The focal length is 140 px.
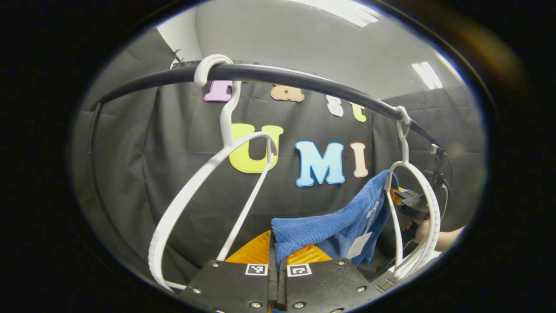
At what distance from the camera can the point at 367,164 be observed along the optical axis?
0.95m

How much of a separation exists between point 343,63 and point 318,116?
1.37 metres

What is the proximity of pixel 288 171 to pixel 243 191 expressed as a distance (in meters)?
0.28

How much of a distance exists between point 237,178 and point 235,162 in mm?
102

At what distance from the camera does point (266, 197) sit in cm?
72.7

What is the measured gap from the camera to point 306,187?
786 millimetres

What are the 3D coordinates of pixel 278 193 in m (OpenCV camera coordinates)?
(0.006, 0.216, 0.745)

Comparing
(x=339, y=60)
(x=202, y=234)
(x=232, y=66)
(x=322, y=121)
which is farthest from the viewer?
(x=339, y=60)

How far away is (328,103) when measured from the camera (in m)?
0.85

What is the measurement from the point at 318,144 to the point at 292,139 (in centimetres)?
17.5

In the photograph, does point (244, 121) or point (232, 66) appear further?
point (244, 121)

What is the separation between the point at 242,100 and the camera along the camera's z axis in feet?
2.57

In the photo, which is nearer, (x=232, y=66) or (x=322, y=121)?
(x=232, y=66)

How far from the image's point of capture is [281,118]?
32.44 inches

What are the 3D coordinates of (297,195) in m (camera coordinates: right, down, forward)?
(0.117, 0.243, 0.770)

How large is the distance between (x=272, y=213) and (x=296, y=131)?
560 millimetres

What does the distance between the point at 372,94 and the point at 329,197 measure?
3.953 ft

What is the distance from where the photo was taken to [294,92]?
0.87 metres

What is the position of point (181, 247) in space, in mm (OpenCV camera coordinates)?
(-648, 679, 572)

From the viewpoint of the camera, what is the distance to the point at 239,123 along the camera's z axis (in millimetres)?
772

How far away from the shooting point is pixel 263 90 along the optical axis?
815mm

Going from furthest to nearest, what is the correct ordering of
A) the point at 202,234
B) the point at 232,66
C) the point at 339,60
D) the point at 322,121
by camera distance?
the point at 339,60
the point at 322,121
the point at 202,234
the point at 232,66

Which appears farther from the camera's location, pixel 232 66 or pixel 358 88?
pixel 358 88
